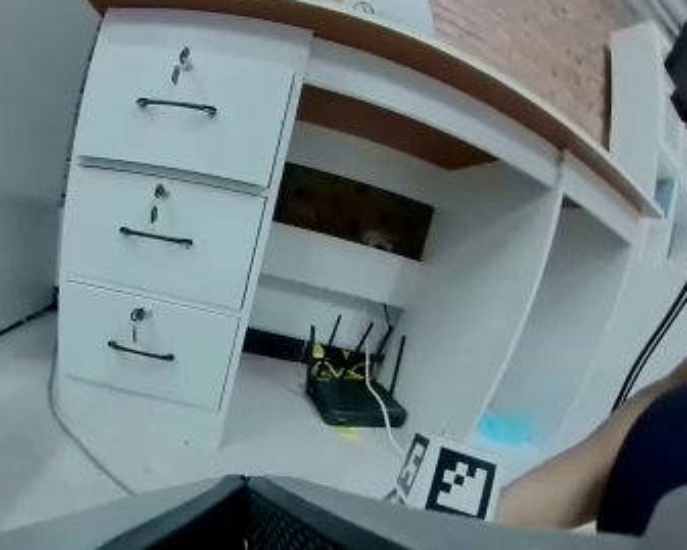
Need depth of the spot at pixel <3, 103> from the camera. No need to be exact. 367 mm
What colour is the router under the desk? The router is black.
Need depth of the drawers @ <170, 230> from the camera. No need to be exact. 398 mm
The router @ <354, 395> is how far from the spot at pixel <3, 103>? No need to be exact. 1121 mm
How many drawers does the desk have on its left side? There are three drawers on the left side of the desk.
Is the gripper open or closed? I can't tell, because the gripper's jaws can't be seen clearly enough in this view.
